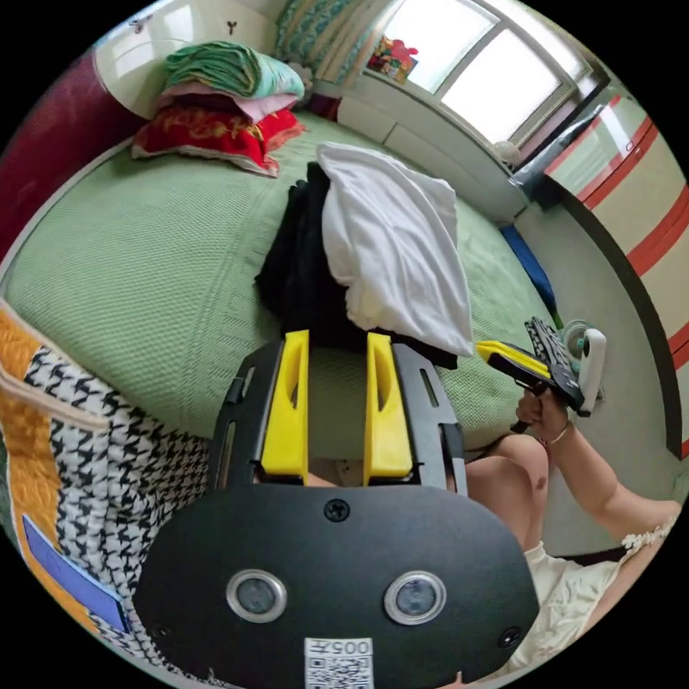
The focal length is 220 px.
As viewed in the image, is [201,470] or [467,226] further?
[467,226]

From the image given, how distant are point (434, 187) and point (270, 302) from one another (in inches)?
13.91

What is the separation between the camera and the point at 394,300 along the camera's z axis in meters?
0.204

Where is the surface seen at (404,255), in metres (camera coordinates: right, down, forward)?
(0.065, -0.096, 0.219)

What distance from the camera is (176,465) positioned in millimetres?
236

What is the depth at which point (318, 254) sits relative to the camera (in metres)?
0.209

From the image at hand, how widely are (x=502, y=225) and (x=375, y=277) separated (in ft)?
6.568

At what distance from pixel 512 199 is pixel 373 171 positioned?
1.916 metres

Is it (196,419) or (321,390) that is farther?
(321,390)

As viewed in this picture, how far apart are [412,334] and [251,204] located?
1.120 ft

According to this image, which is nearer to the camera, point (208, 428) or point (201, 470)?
point (208, 428)

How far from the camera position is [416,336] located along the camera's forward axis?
233mm

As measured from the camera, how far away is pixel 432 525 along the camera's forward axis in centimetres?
4.2

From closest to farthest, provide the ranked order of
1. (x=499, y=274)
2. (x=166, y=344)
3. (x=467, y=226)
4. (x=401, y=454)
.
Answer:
(x=401, y=454), (x=166, y=344), (x=499, y=274), (x=467, y=226)

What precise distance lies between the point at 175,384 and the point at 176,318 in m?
0.071

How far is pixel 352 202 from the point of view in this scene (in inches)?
8.24

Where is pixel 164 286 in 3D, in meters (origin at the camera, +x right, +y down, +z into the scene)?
(-0.208, -0.068, 0.192)

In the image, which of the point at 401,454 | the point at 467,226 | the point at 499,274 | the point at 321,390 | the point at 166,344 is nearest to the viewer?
the point at 401,454

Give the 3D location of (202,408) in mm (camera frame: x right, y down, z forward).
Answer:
(-147, 66, 189)

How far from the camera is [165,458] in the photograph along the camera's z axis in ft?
0.676

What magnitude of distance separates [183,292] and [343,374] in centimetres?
21.9

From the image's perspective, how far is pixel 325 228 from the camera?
20.2 centimetres

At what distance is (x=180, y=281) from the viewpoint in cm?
20.5
